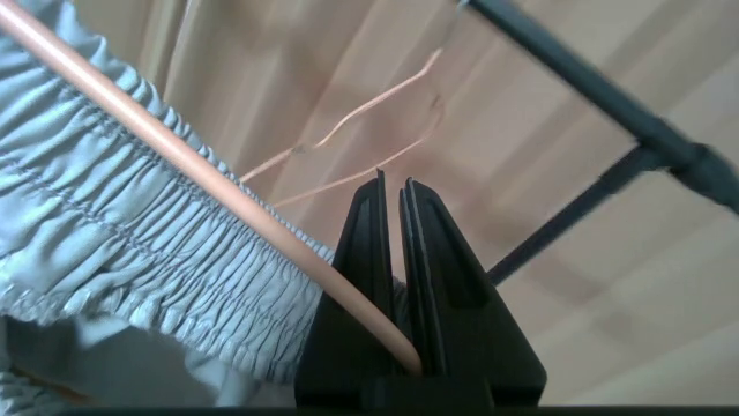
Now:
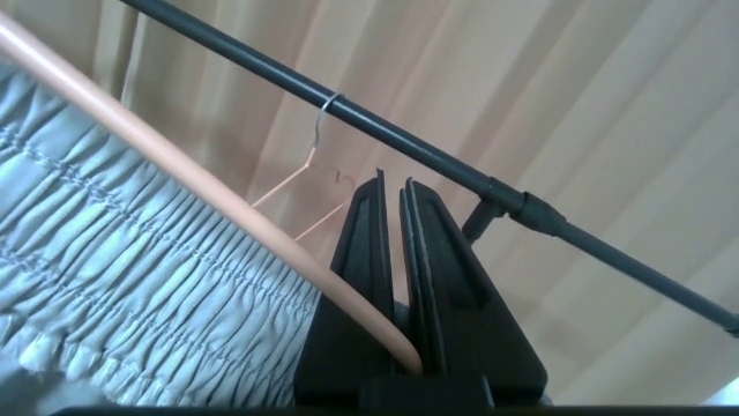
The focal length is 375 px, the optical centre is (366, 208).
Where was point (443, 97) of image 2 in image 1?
[563, 32]
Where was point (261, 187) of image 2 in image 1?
[328, 113]
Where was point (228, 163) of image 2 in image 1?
[298, 81]
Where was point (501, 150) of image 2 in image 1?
hidden
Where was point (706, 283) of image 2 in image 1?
out of view
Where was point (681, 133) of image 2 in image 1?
out of view
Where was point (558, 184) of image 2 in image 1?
hidden
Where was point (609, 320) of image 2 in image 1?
[684, 318]
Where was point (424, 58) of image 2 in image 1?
out of view
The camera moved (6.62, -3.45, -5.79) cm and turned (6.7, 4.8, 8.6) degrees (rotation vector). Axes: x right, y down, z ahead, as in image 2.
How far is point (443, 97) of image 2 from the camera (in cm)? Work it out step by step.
Same point in image 1: (563, 32)
Lens distortion: small
Without the rotation = (563, 32) rotated by (-6.7, -4.8, -8.6) degrees = (494, 65)
Shift in x = 494 - 443 = 51 px
Pixels from centre = 494 - 366 = 128 px
Depth = (focal length * move right - pixels from centre * move ahead) / shift = (375 * 6.62 - 128 * (-5.79)) / 51 = (2482.5 - (-741.12)) / 51 = 3223.62 / 51 = 63.2 cm
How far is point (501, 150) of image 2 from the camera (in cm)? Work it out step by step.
Same point in image 1: hidden, so can't triangulate
Depth by eye ~ 66.5 cm
